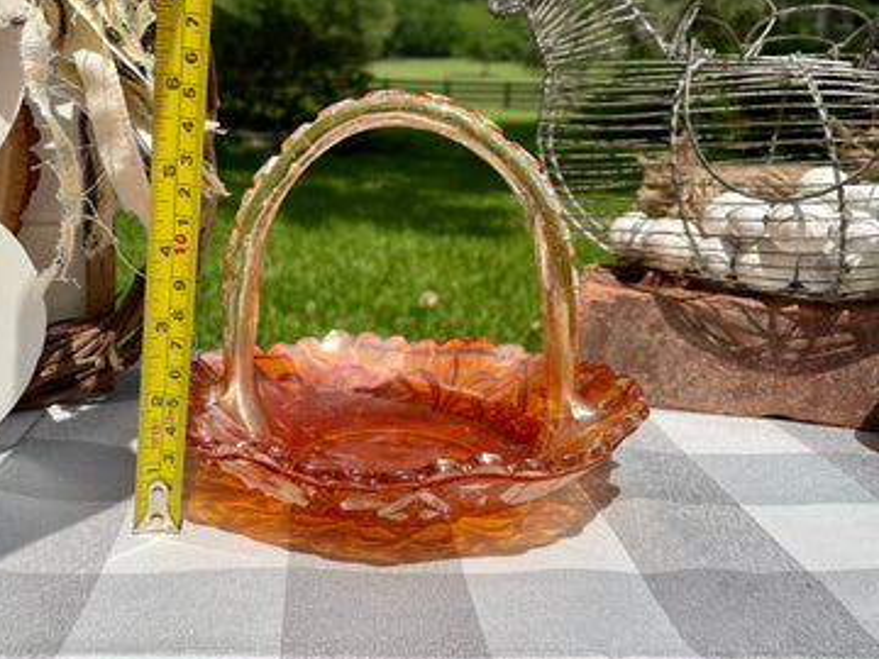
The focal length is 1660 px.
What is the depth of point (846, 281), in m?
0.677
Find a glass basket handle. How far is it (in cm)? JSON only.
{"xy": [457, 130], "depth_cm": 57.6}
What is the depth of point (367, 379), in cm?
67.1
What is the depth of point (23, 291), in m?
0.611
